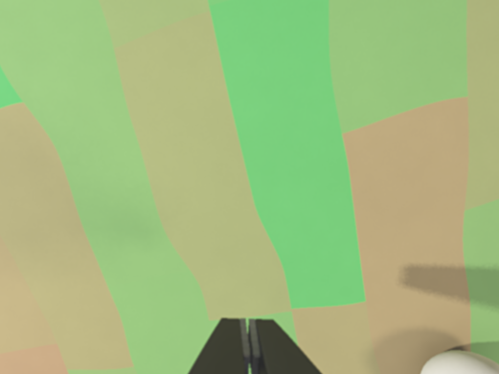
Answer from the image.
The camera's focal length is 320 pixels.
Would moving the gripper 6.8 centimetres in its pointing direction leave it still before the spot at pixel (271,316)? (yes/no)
no
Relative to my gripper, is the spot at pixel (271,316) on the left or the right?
right
